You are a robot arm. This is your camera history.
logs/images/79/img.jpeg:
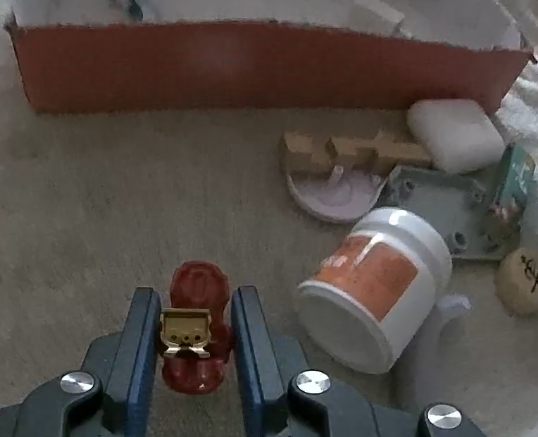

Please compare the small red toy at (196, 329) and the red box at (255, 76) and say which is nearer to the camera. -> I'd say the small red toy.
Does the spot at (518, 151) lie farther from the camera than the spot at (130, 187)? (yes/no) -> yes
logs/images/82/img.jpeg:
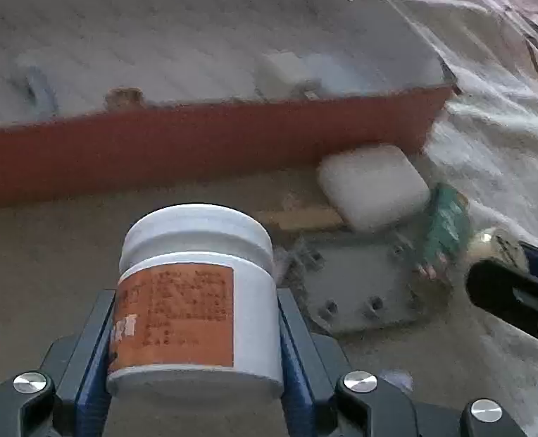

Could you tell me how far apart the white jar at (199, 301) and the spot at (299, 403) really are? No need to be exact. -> It's about 30 mm.
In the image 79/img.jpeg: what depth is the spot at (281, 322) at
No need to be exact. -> Looks like 152 mm.
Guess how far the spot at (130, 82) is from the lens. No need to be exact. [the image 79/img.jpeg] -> Estimated at 172 mm.
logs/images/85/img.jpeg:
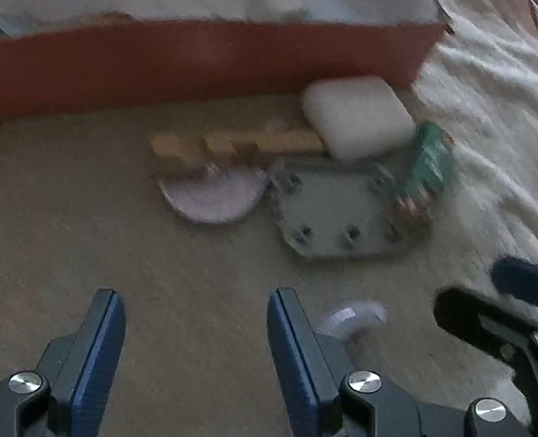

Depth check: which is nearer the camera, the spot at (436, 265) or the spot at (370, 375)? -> The spot at (370, 375), I think.
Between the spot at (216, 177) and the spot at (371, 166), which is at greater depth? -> The spot at (371, 166), I'd say.
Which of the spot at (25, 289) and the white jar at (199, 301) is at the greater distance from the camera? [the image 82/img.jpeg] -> My answer is the spot at (25, 289).
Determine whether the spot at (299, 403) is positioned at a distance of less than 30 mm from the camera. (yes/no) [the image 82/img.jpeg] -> no
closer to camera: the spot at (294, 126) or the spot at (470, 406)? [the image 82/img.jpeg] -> The spot at (470, 406) sits closer.
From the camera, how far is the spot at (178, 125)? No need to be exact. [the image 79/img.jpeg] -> Approximately 188 mm.
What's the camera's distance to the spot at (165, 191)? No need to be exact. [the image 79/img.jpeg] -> About 170 mm from the camera.
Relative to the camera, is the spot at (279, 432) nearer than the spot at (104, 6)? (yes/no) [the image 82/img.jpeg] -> yes
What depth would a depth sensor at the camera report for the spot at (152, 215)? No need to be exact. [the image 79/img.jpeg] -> Roughly 162 mm from the viewpoint.
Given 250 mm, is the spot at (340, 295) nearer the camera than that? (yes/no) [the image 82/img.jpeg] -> yes
